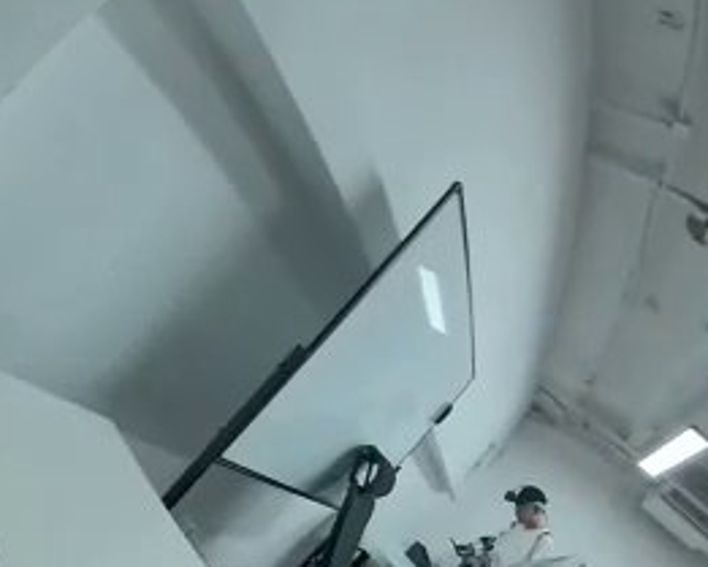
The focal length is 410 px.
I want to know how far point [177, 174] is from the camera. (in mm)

approximately 819 mm

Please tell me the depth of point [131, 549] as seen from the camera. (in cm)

approximately 38.5 cm

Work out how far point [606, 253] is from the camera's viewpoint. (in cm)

approximately 262.9 cm

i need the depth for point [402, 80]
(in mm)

approximately 999 mm

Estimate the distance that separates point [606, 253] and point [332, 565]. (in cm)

approximately 253.7 cm

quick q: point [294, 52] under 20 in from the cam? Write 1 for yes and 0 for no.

0

